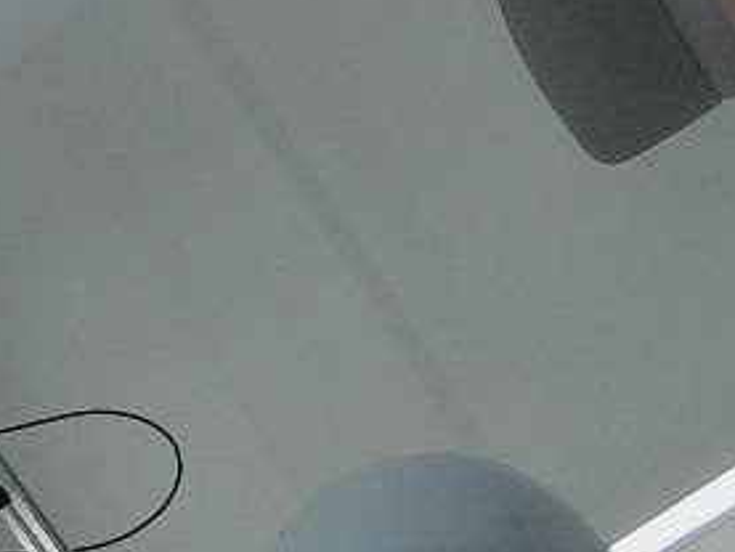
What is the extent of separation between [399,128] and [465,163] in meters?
0.135

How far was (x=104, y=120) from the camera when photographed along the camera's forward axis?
2.201 metres

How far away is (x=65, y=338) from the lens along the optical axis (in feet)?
7.394

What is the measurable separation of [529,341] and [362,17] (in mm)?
663

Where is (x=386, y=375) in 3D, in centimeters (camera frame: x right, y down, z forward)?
(3.4, 18.4, 227.2)

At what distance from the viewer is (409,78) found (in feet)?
7.213

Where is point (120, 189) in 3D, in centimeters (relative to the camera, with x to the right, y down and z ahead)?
(-44.5, -15.6, 221.7)

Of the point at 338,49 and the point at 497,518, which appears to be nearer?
the point at 497,518

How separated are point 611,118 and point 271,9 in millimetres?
635

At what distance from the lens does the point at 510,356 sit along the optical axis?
2.270m

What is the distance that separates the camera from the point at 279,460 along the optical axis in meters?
2.291

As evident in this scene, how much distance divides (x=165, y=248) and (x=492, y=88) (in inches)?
25.86

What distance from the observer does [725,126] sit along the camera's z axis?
221.5cm

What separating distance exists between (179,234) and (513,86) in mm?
661

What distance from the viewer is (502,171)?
2221mm

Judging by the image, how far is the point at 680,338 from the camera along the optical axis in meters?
2.267

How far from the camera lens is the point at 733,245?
7.358 ft

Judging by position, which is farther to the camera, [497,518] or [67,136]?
[67,136]

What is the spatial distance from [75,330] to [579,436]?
954mm

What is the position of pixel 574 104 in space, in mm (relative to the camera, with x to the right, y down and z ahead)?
(338, -280, 2002)

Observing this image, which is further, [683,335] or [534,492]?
[683,335]
